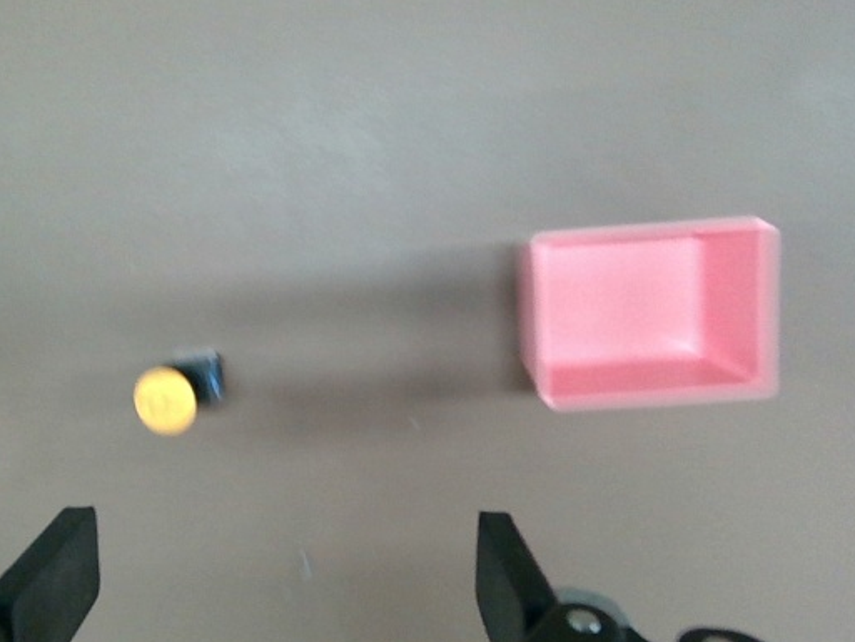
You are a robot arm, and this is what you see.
From where this photo was taken, how far away is the yellow button?
15.7 inches
Find the true width of the yellow button.
1.5 inches
What's the camera's distance to the pink tray?
18.3 inches
